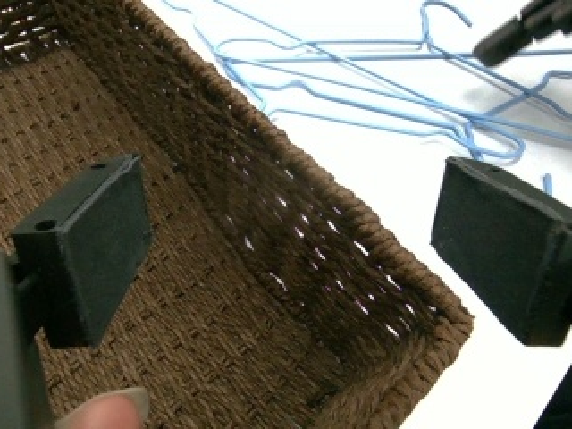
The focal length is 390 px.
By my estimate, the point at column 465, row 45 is 42.3 cm from the camera.
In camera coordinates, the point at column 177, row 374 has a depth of 20.8 cm.
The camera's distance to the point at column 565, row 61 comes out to 42.7 cm.
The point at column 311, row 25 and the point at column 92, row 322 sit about 40.3 cm from each other.
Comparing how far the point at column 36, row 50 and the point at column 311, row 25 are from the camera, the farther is the point at column 311, row 25.
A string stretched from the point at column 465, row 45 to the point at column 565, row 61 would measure 10.9 cm.
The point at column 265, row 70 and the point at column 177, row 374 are 27.1 cm apart.
